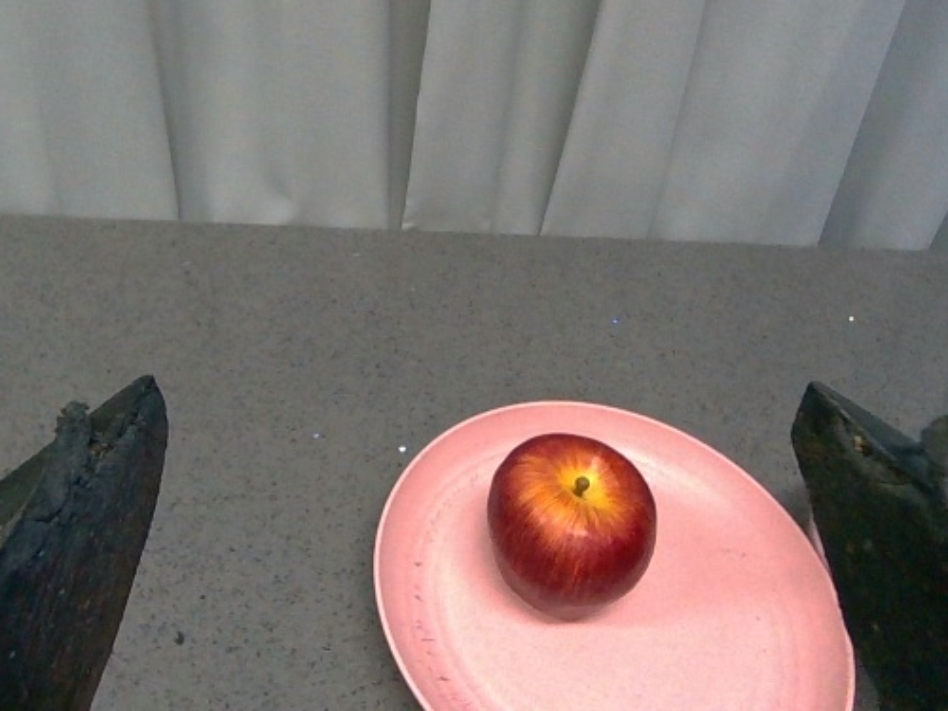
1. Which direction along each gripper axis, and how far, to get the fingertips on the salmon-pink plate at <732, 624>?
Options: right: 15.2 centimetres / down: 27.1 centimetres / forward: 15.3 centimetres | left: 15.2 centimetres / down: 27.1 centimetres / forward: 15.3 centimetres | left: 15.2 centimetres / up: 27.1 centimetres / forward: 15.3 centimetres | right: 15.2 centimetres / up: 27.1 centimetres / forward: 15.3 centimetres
right: 15.2 centimetres / down: 27.1 centimetres / forward: 15.3 centimetres
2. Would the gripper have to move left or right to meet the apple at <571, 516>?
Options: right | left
right
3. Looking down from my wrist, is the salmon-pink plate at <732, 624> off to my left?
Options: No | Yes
No
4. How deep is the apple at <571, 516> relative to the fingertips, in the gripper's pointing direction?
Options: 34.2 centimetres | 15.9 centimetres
15.9 centimetres
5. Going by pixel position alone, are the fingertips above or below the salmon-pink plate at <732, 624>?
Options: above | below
above
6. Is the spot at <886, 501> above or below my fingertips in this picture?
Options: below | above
below
